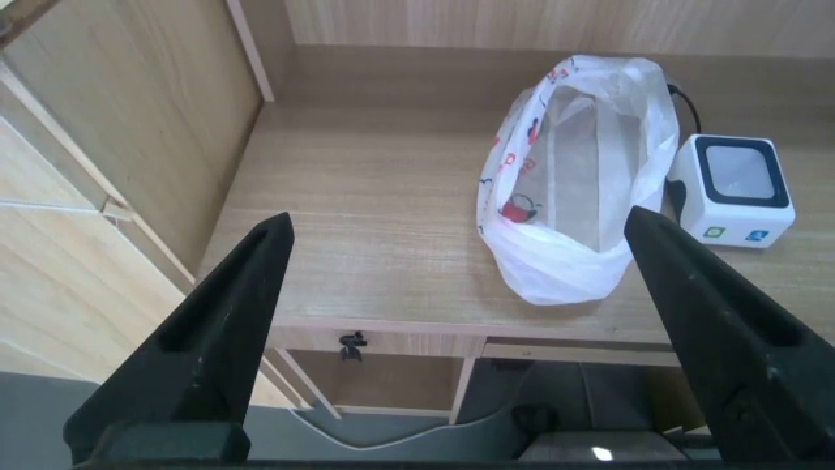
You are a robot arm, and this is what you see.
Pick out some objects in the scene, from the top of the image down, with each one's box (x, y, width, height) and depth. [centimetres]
white plastic bag: [476, 56, 202, 250], 55.5 cm
white cube device: [667, 134, 128, 114], 44.6 cm
black drawer knob: [339, 332, 29, 30], 47.2 cm

